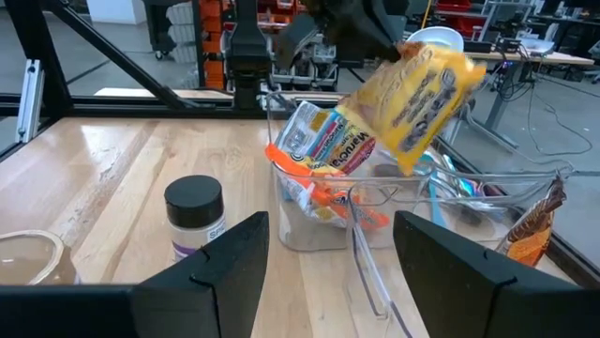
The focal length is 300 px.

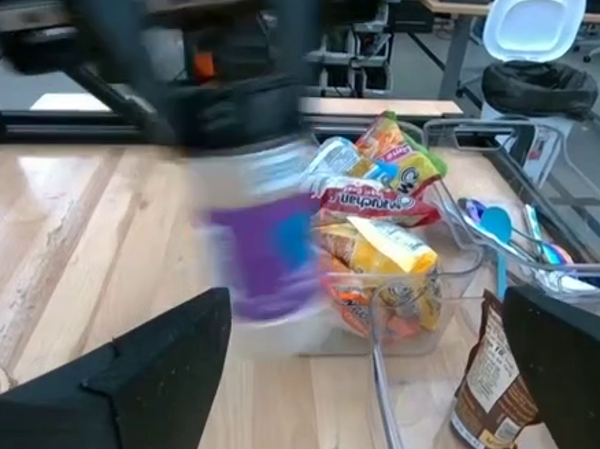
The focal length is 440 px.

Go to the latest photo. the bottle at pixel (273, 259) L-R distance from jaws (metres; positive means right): -0.03
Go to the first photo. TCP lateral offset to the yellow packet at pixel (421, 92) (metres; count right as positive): 0.10
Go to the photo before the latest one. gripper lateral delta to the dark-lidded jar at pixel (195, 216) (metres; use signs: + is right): -0.09
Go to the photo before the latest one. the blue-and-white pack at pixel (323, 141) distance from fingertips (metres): 0.30
